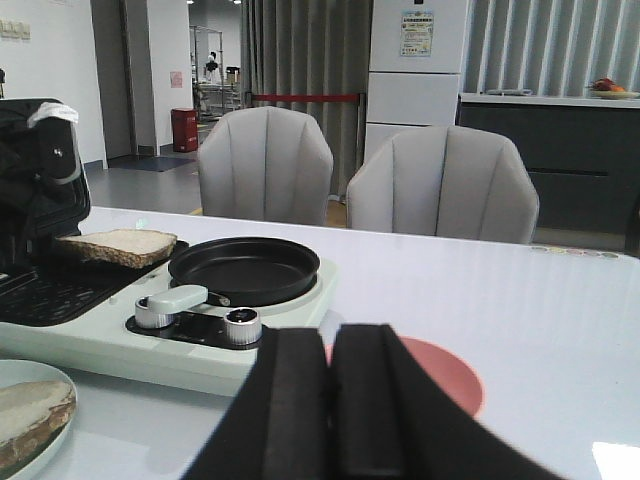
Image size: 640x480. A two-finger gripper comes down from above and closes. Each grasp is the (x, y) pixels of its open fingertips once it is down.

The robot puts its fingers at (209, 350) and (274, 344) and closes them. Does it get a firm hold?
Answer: No

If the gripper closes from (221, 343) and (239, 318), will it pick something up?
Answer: Yes

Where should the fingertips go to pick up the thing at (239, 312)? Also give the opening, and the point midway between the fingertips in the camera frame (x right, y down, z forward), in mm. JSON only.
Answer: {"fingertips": [[211, 333], [272, 329]], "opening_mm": 52, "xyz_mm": [-64, 89, 424]}

